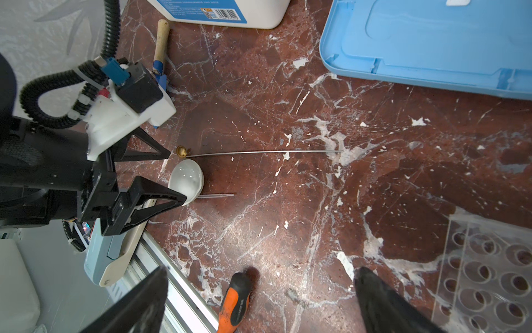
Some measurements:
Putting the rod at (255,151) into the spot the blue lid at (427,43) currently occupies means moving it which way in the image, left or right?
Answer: Right.
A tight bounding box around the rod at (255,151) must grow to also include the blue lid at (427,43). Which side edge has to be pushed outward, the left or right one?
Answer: Right.
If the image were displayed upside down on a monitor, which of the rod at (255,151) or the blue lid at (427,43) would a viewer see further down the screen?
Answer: The blue lid.
